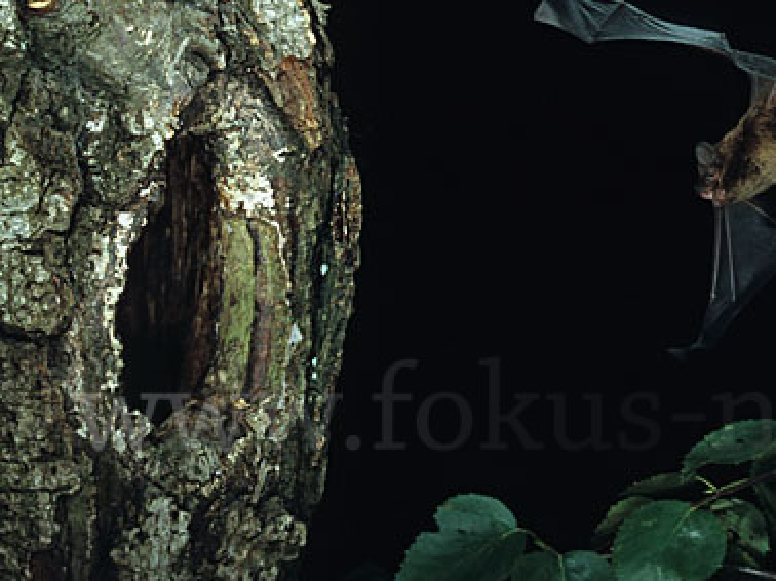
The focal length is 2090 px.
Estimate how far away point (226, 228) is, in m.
0.733
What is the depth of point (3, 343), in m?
0.701
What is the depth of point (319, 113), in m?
0.749
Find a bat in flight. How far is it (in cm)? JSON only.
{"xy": [760, 155], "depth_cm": 87.2}
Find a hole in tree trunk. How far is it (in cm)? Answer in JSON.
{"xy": [171, 288], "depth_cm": 74.0}
